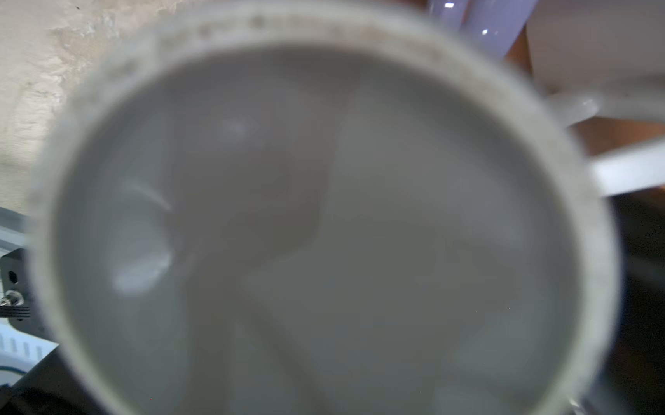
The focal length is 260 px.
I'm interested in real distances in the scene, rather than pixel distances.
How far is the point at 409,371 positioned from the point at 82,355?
10.2 centimetres

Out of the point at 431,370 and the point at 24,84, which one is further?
the point at 24,84

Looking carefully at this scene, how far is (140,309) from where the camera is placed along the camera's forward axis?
0.064 meters

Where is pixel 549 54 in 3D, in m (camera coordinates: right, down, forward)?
(0.090, -0.059, 0.104)

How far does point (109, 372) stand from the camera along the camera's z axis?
82 millimetres

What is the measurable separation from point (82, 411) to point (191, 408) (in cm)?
13.1

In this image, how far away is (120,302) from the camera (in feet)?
0.215

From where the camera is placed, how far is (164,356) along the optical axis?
0.079 m

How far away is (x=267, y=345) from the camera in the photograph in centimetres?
7.3

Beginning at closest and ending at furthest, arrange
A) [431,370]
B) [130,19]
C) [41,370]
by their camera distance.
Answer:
[431,370] → [130,19] → [41,370]

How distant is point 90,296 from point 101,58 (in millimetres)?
128

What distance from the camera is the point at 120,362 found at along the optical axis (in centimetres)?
8.1

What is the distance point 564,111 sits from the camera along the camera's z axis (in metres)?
0.105

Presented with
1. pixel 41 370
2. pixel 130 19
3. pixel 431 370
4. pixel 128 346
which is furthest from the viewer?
pixel 41 370

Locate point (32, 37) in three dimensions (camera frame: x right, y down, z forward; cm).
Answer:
(-15.8, -8.4, 13.2)

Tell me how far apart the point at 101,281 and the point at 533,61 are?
174 millimetres

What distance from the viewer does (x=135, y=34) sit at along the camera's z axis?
12.6cm

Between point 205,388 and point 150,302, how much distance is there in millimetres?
28

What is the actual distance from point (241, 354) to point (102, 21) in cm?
16.4

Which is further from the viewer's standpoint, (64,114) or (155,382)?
(64,114)

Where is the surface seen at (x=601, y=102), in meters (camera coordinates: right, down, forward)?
(0.101, -0.037, 0.095)

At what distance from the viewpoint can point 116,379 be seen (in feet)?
0.265

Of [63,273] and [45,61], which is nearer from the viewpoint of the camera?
[63,273]
